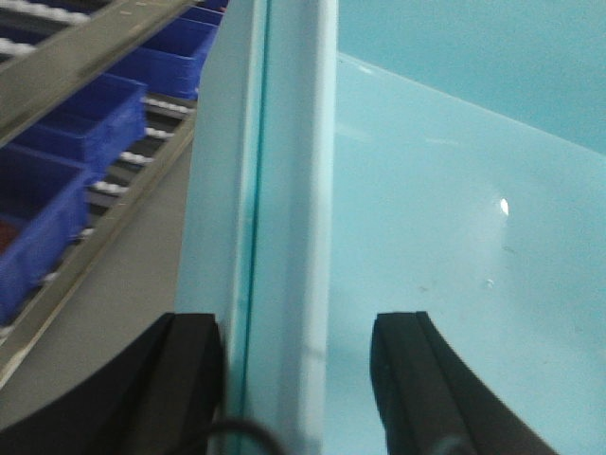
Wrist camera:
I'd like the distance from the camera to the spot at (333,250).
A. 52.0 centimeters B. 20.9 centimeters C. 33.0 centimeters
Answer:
B.
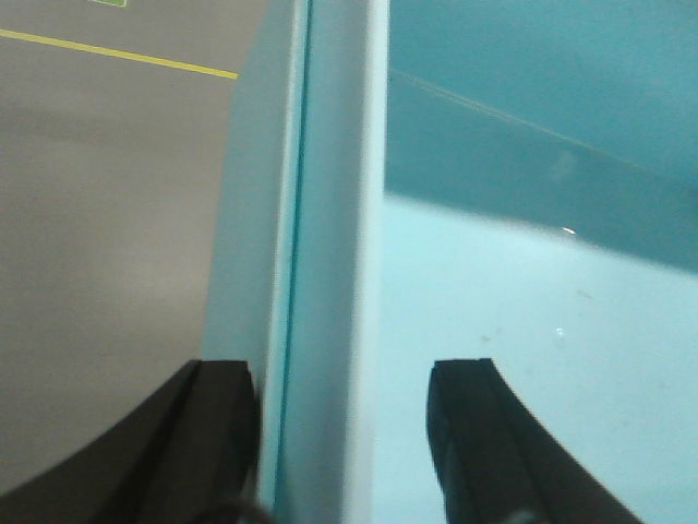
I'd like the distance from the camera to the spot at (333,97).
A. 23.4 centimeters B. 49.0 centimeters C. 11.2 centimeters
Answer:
C.
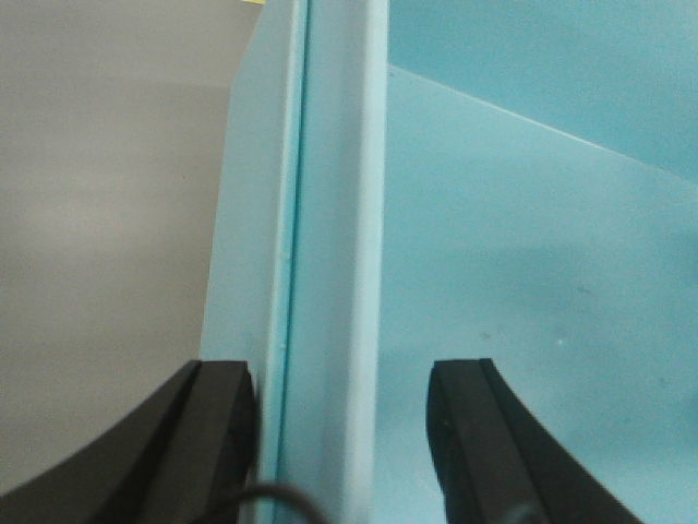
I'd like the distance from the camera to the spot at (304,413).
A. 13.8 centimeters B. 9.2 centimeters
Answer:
B.
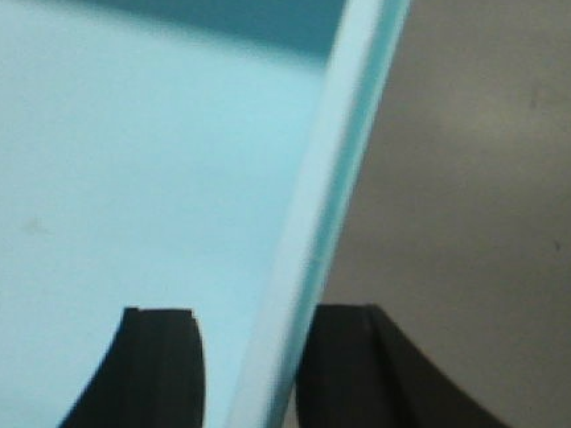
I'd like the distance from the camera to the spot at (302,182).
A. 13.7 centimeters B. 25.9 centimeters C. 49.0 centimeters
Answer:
A.
